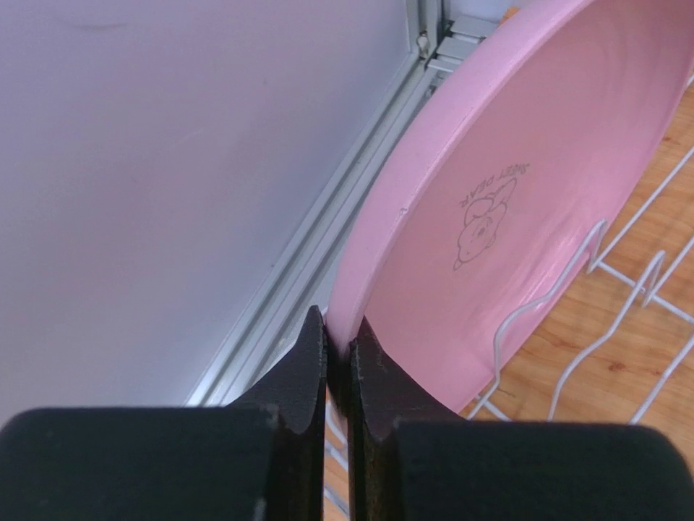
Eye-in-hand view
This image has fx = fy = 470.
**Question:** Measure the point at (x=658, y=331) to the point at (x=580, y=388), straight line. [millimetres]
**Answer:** 59 millimeters

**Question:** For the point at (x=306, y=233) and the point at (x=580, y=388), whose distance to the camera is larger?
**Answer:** the point at (x=306, y=233)

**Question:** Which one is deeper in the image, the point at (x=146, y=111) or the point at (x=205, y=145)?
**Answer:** the point at (x=205, y=145)

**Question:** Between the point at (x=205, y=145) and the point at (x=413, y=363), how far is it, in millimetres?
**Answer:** 174 millimeters

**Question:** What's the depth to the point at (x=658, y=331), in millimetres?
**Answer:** 278 millimeters

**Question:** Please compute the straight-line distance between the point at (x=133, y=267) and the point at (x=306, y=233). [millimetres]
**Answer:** 157 millimeters

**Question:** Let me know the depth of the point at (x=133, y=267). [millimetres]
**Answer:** 255 millimeters

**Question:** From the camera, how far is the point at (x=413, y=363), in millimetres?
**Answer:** 175 millimeters

